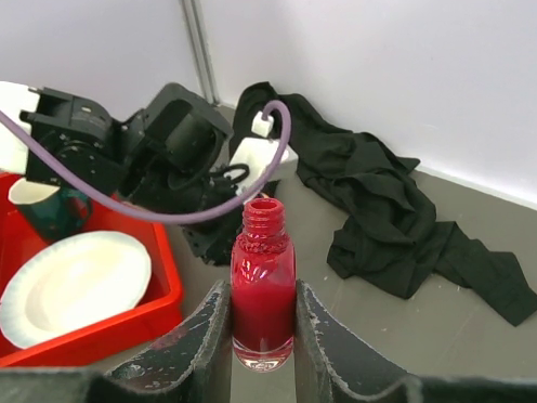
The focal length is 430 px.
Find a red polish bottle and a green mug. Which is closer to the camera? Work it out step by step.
Red polish bottle: at (263, 265), depth ~ 12.0 cm
Green mug: at (50, 207), depth ~ 65.5 cm
Comparison: 12.0 < 65.5
Closer to the camera: red polish bottle
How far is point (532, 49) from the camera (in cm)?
57.1
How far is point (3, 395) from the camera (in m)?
0.035
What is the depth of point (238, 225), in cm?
46.5
